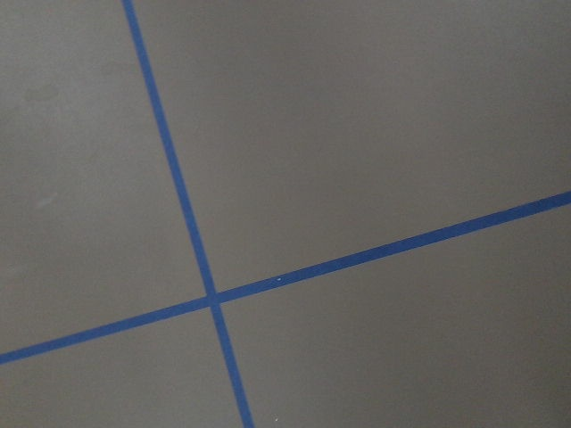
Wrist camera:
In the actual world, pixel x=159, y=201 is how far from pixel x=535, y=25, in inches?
14.8 inches.

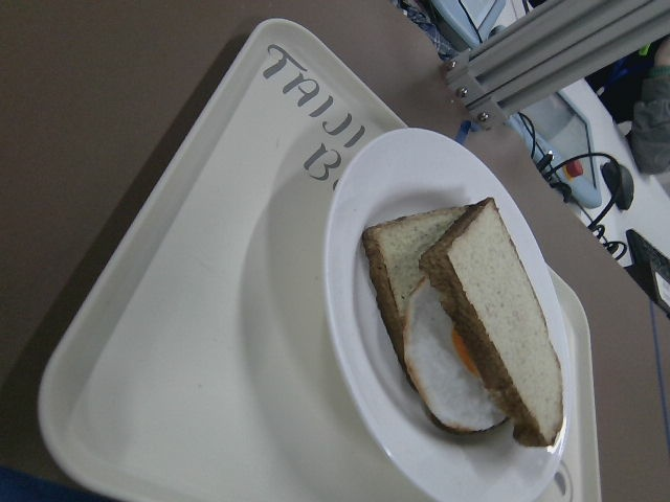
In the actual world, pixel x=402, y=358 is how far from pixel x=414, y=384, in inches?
0.6 inches.

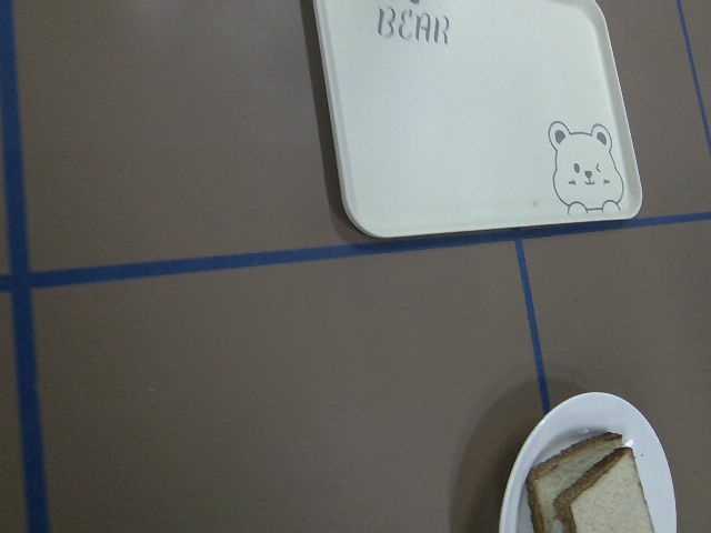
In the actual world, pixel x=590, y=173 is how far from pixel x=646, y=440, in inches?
10.9 inches.

